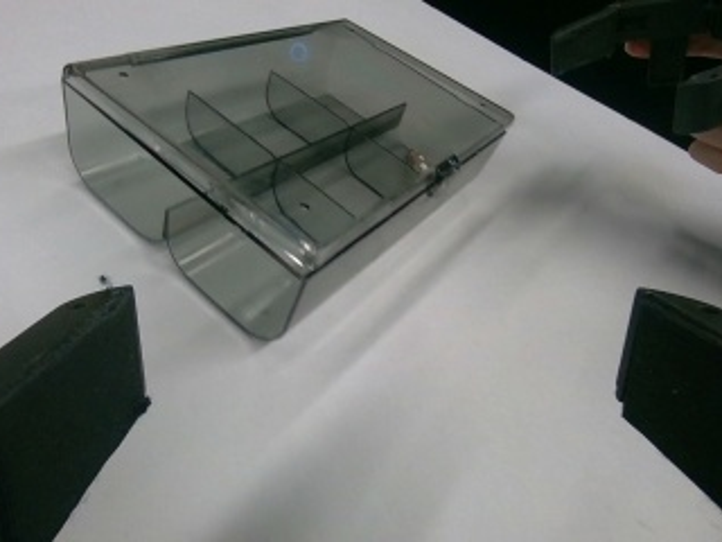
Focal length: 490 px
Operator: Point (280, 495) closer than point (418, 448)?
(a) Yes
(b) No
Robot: a
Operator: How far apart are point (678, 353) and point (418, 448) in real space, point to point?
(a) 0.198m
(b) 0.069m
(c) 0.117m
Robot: c
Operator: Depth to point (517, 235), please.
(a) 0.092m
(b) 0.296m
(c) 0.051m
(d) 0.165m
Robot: b
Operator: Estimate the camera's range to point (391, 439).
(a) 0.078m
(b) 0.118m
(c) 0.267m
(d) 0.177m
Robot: d
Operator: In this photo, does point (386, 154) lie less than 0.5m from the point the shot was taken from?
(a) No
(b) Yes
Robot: b
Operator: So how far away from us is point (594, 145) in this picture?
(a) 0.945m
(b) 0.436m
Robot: b
